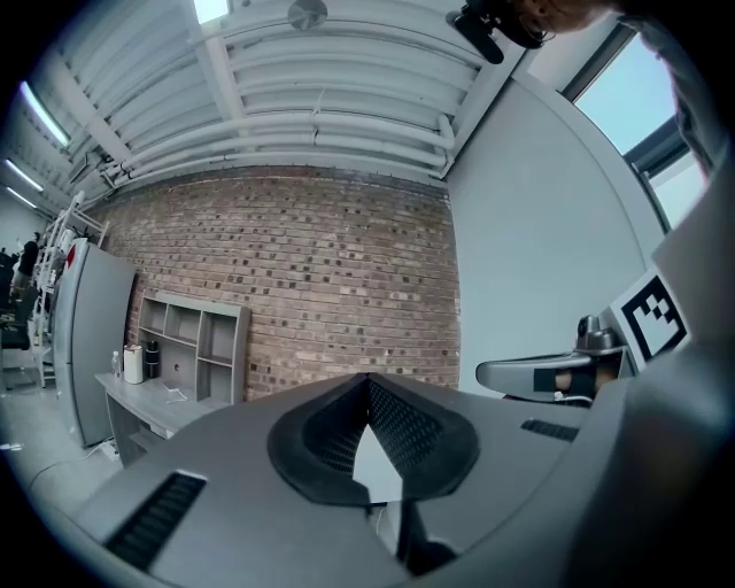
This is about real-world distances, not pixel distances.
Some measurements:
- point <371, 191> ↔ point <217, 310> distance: 131.8 cm
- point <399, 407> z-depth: 7.2 cm
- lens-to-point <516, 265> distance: 77.0 cm
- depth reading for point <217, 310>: 77.3 cm
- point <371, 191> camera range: 124.7 cm
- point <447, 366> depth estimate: 103.8 cm
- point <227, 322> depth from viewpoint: 86.6 cm
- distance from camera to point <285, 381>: 87.9 cm
